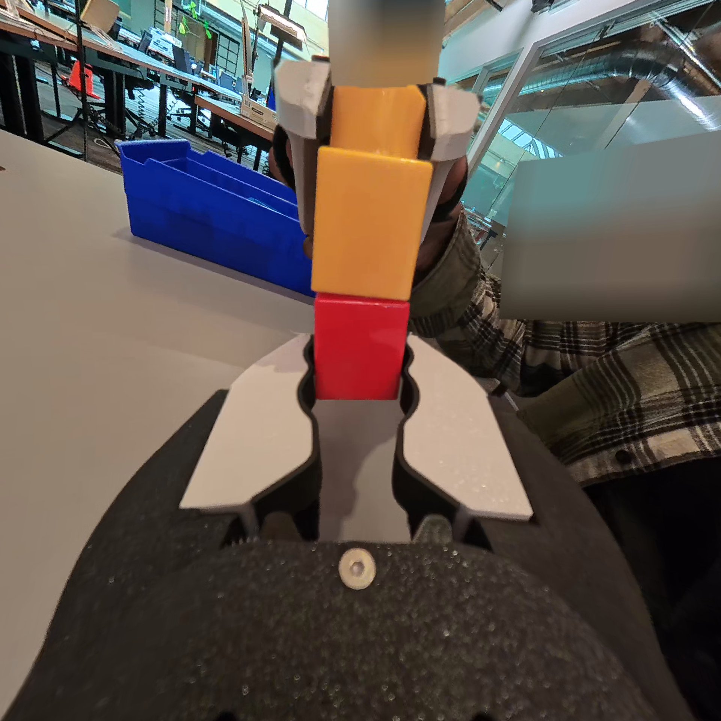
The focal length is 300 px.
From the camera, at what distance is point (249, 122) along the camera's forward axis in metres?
1.35

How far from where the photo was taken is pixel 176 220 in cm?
39.0

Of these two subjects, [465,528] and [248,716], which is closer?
[248,716]

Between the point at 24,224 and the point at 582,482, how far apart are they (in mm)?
632

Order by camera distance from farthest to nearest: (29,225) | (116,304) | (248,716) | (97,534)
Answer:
(29,225) → (116,304) → (97,534) → (248,716)

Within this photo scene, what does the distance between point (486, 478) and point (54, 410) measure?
0.26m

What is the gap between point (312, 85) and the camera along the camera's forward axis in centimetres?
8.4

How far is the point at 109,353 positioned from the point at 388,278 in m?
0.26

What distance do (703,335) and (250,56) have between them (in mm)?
2353

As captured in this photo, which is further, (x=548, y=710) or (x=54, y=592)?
(x=54, y=592)

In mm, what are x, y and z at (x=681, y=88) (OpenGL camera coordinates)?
(2877, 2436, -2712)

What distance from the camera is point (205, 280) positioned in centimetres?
38.6

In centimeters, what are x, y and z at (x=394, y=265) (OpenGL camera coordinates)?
(1.1, 3.0, -9.5)

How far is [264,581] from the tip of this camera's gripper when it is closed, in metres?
0.11

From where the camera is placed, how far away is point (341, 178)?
8.4 cm

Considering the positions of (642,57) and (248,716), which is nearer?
(248,716)

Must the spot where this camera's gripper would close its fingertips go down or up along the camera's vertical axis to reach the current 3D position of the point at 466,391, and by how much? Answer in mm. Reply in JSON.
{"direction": "down", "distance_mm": 19}

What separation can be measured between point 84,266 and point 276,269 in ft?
0.69

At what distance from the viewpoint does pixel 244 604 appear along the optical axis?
0.04m

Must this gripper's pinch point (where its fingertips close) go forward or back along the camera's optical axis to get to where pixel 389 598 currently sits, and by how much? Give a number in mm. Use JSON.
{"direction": "back", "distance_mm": 98}

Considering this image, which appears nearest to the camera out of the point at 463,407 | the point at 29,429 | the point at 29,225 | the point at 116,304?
the point at 463,407

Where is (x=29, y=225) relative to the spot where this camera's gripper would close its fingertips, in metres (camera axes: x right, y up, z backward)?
(-0.358, 0.136, -0.184)

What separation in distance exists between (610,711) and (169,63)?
717.4 centimetres

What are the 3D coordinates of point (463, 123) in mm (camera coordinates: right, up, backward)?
(30, 70, -90)

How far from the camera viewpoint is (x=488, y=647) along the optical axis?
0.137 feet

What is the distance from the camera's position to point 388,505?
0.24m

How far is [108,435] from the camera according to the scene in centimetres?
19.6
